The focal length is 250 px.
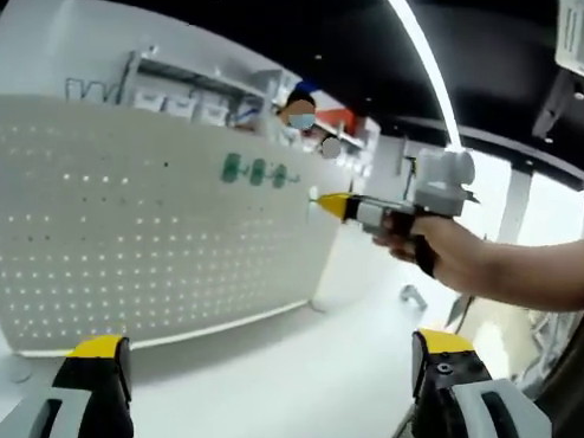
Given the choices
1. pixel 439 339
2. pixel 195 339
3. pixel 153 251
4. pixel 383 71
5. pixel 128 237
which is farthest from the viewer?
pixel 383 71

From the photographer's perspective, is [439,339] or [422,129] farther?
[422,129]

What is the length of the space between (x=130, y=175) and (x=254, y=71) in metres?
3.328

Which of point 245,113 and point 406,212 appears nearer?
point 406,212

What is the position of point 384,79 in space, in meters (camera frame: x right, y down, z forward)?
(1.465, -2.102, 3.239)

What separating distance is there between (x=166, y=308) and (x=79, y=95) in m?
2.620

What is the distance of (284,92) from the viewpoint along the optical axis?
280.7 cm

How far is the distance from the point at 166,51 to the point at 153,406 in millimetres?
3028

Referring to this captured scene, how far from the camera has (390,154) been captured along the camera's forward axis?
524.5 cm

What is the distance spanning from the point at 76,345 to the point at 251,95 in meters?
2.937

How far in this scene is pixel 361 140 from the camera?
4671 mm

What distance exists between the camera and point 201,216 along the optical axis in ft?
1.155

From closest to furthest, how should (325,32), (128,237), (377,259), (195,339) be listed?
(128,237) → (195,339) → (377,259) → (325,32)

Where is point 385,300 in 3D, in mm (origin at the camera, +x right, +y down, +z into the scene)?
(327, 275, 791)

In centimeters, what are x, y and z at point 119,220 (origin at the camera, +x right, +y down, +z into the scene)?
(-21.6, 0.2, 26.4)

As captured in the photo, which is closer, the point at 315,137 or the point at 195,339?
the point at 195,339

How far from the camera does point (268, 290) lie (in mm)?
523

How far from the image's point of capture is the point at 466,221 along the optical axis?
14.062ft

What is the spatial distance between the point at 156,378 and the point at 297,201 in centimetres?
40.8

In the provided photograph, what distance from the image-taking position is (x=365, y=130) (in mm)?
4701

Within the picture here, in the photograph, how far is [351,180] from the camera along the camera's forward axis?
62.6 centimetres

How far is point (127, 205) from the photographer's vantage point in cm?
26.5

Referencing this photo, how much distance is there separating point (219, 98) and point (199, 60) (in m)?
0.556
